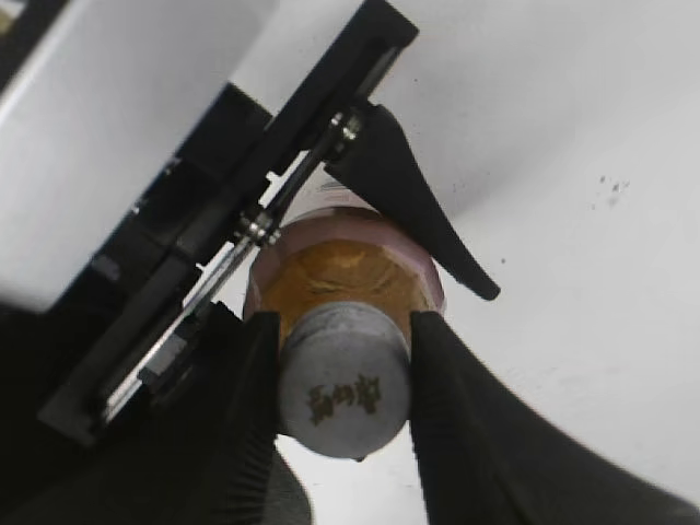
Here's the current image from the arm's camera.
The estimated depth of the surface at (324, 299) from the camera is 13.7 cm.
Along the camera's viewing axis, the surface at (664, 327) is 33.1 cm out.
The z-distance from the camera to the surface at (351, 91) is 15.1 cm.
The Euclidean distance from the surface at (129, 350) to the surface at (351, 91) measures 9.6 cm.
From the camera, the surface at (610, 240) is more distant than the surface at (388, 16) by 17.1 cm.
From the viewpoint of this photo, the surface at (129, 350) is 15.1 cm away.
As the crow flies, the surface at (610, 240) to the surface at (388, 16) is 23.1 cm.
